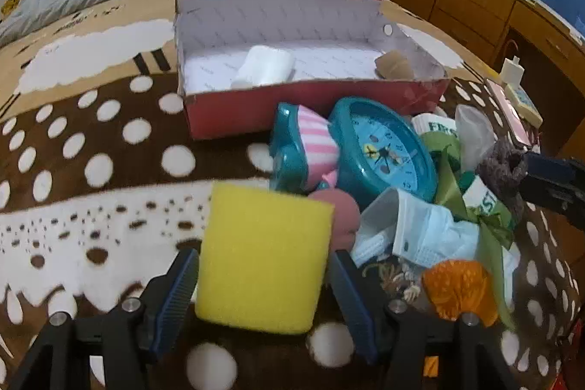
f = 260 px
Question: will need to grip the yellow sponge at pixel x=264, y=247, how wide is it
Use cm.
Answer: 5.6 cm

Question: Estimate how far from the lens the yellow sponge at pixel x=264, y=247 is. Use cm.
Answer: 11.0 cm

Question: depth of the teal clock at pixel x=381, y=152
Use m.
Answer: 0.184 m

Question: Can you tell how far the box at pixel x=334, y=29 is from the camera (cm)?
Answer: 31.1 cm

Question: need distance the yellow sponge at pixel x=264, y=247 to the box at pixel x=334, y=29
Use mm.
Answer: 330 mm

